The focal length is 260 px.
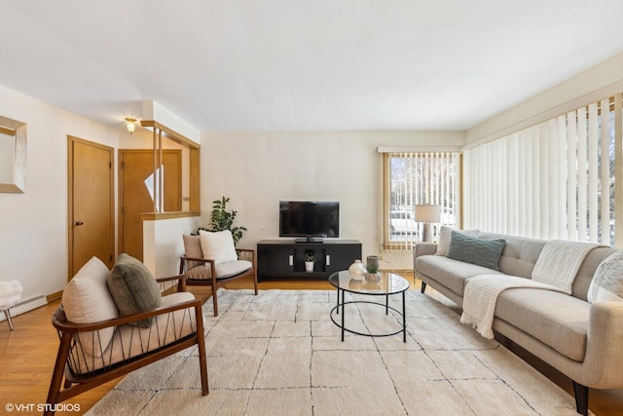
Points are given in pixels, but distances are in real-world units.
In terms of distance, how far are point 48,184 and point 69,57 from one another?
183 cm

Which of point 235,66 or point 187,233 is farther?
point 187,233

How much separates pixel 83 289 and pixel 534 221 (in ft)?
13.6

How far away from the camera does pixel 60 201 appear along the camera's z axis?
3328mm

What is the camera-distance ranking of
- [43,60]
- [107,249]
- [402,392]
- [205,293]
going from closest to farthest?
[402,392]
[43,60]
[205,293]
[107,249]

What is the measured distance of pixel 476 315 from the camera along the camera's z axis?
2.19 metres

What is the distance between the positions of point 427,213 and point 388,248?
0.94 m

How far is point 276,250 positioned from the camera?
13.1 ft

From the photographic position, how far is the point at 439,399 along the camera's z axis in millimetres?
1523

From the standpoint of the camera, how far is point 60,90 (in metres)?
2.78

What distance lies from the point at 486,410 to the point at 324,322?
1351mm

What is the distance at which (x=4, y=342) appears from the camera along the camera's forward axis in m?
2.19

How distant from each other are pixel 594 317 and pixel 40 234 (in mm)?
5025

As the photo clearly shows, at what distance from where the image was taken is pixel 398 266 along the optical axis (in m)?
4.44

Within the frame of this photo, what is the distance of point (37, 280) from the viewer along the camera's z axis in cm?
301

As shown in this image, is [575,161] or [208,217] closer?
[575,161]

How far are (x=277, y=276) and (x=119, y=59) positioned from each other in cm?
316

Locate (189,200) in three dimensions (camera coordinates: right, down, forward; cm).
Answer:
(-208, -13, 439)

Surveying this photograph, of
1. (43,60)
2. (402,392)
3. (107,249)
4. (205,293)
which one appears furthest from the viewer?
(107,249)

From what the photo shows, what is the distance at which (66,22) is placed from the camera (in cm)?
176

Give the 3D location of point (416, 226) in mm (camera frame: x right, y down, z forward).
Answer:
(1771, 313, 4352)

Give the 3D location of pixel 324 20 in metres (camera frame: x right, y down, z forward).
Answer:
(0.09, -1.28, 1.76)
